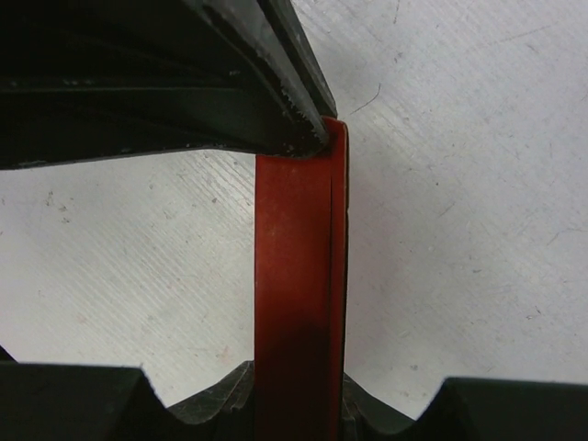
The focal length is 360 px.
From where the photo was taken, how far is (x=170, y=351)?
222mm

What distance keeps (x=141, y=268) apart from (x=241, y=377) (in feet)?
0.443

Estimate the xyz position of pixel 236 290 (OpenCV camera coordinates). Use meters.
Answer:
(-0.032, 0.041, 0.206)

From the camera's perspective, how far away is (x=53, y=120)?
0.067 meters

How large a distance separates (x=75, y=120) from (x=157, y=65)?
0.066ft

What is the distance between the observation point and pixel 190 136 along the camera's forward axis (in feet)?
0.277

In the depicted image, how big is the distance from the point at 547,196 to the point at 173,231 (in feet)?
0.635

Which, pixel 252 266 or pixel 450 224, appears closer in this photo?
pixel 450 224

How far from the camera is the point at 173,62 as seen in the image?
6.4 centimetres

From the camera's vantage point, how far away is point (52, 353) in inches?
9.35

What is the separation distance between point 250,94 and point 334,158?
3.1 centimetres

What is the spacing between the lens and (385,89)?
17.3 centimetres

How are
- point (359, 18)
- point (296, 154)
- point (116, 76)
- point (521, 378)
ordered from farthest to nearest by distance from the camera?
point (521, 378) > point (359, 18) > point (296, 154) > point (116, 76)

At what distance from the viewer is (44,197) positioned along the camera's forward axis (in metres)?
0.216

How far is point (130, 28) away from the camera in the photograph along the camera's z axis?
0.178ft

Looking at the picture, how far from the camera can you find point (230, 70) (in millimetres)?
65

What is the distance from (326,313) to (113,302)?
0.575 ft

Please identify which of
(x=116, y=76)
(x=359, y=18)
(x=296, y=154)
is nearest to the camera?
(x=116, y=76)

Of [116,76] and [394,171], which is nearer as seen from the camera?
[116,76]

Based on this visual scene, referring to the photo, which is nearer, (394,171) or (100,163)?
(394,171)

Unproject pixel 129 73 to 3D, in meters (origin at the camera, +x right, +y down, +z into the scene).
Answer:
(-0.029, -0.026, 0.064)

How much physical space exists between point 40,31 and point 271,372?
90mm

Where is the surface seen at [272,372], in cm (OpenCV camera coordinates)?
(-0.5, 4.2, 9.9)
